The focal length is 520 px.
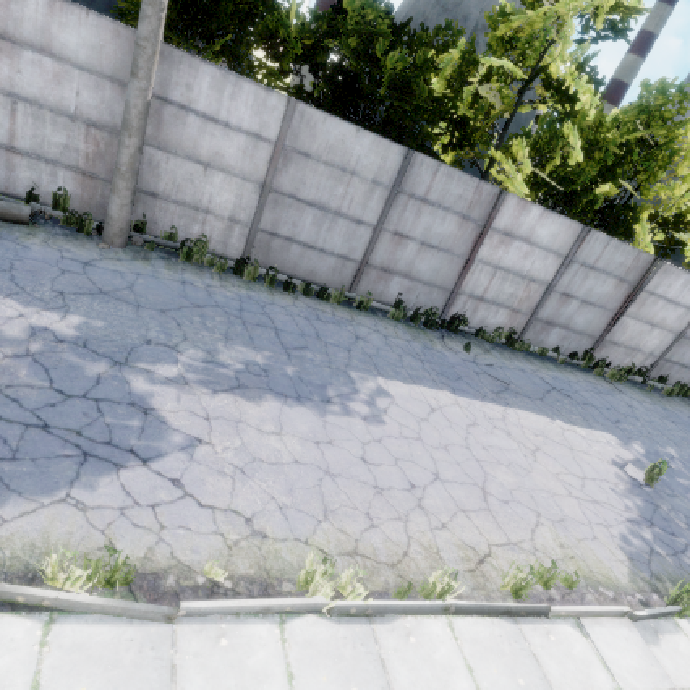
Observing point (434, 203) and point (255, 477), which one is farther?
point (434, 203)

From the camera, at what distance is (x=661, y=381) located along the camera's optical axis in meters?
18.4

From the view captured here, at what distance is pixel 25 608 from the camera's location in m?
4.01

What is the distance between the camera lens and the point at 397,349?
12006mm

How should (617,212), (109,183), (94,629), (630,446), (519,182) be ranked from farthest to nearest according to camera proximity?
(617,212) > (519,182) > (630,446) > (109,183) > (94,629)

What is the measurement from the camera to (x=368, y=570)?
5.75 m

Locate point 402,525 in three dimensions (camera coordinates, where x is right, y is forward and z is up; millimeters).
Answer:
(766, 6670, -2426)

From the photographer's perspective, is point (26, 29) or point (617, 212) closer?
point (26, 29)

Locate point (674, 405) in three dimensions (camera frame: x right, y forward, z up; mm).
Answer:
(10892, 17065, -2092)

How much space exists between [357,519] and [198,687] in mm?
2900

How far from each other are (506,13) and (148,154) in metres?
9.66

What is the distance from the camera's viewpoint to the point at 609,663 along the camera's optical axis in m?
5.85

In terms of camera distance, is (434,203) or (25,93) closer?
(25,93)

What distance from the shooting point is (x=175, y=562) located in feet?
16.1

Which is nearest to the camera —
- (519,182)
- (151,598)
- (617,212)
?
(151,598)

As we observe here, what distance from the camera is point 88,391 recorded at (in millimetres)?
6655

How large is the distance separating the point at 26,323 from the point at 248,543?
4704 millimetres

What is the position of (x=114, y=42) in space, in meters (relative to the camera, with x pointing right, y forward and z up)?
(-4.27, 10.25, 5.50)

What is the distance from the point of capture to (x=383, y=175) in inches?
499

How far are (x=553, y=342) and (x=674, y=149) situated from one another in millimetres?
9663

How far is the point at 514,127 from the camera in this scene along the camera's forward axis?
7920 centimetres

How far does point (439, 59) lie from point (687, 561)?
13.8 m

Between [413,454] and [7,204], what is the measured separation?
8634 millimetres
